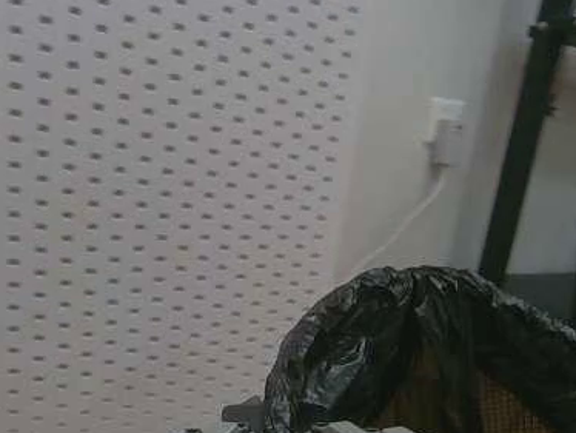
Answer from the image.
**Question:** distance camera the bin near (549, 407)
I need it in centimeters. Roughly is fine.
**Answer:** I'd estimate 29 cm.

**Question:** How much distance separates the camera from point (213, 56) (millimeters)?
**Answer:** Around 418 mm.

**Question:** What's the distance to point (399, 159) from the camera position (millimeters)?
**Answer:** It's about 1158 mm away.

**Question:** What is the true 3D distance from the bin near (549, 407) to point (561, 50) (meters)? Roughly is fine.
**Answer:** It comes to 0.96 m.

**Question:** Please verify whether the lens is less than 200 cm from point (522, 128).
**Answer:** yes

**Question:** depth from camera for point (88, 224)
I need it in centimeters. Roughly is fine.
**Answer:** Its depth is about 40 cm.

